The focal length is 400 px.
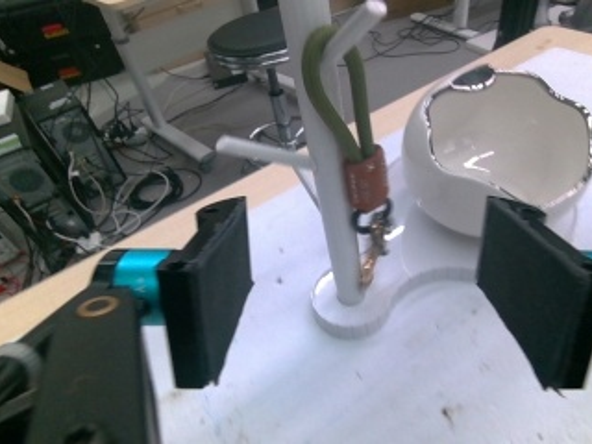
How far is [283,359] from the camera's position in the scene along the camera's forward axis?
0.914 ft

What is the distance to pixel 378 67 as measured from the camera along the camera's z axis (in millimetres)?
1973

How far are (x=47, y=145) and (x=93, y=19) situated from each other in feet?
4.240

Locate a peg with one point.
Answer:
(357,30)

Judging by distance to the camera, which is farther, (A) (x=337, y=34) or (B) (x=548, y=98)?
(B) (x=548, y=98)

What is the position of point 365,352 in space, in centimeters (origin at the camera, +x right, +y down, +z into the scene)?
(4.8, 8.9, 27.0)

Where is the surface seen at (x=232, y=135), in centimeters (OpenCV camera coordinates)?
(-26.1, -35.8, 169.9)

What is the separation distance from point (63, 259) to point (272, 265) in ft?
3.954

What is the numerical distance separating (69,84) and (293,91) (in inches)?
56.57

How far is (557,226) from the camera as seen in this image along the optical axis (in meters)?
0.295

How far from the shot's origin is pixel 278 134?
137.9 cm

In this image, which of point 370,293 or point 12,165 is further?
point 12,165

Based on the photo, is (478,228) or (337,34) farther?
(478,228)

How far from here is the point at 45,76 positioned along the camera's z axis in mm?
2375

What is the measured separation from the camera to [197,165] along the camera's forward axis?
1587 mm

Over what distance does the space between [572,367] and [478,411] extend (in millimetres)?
186

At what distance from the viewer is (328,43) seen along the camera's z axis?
0.166m

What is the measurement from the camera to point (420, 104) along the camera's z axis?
10.97 inches
